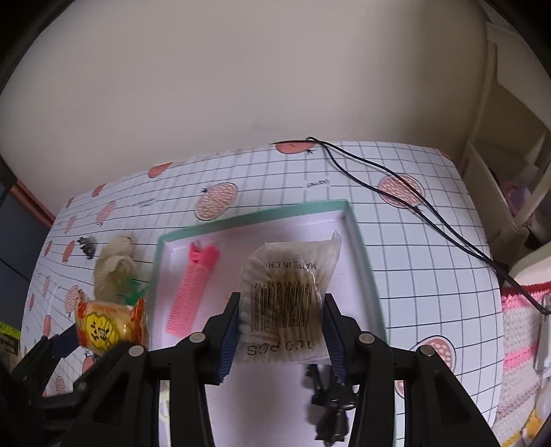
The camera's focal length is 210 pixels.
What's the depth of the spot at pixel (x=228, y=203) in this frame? Approximately 29.3 centimeters.
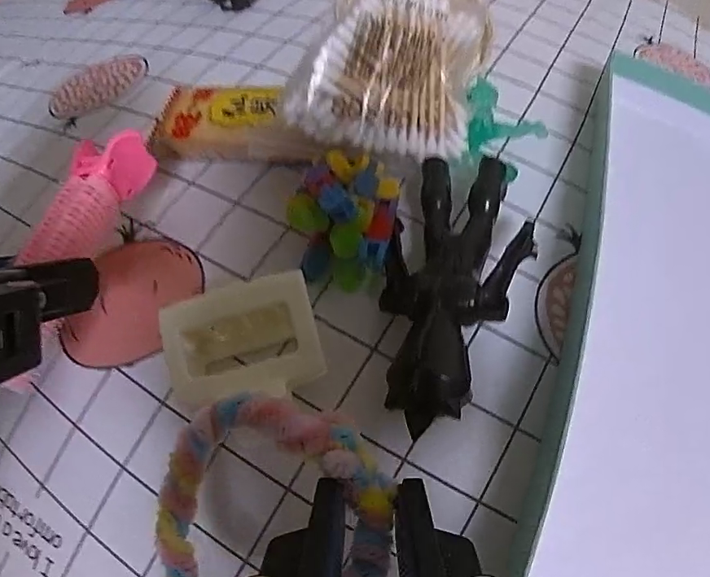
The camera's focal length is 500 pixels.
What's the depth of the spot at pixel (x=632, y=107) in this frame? Approximately 29.2 centimeters.
